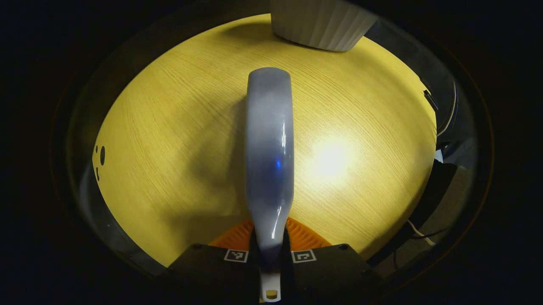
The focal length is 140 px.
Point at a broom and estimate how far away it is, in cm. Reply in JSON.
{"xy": [270, 156], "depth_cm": 9.2}
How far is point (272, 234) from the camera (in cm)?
8.9
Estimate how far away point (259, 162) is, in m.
0.092
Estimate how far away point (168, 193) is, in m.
0.146
